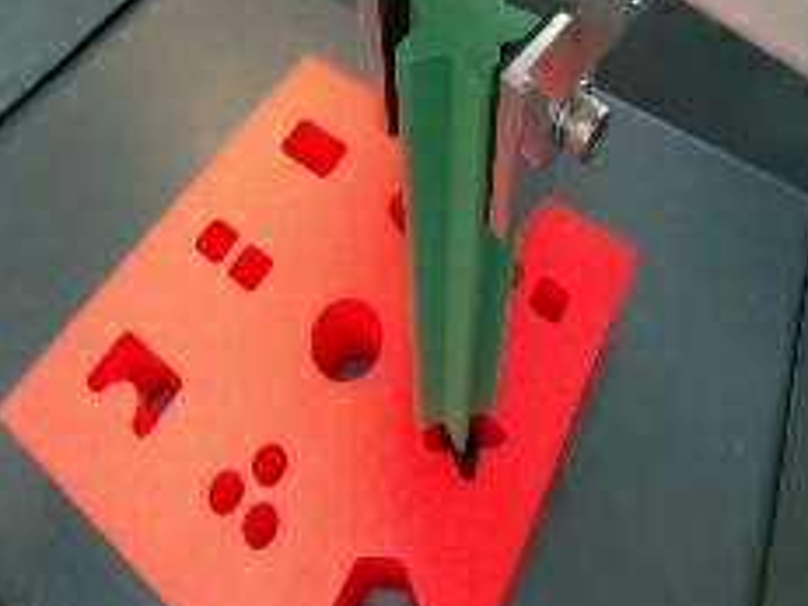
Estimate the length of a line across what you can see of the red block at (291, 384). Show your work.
True size ≈ 22.3 cm
Endpoints: (113, 277), (526, 527)
Apparent size = √((526 − 113)² + (527 − 277)²) = 483 px
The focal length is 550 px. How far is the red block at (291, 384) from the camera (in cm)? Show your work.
Distance = focal length × true size ÷ apparent size = 550 × 22.3 ÷ 483 = 25.4 cm
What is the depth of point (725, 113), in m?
0.379
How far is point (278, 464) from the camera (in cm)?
25.0
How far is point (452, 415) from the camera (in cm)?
20.8
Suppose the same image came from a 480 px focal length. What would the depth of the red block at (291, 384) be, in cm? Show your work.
Distance = focal length × true size ÷ apparent size = 480 × 22.3 ÷ 483 = 22.2 cm
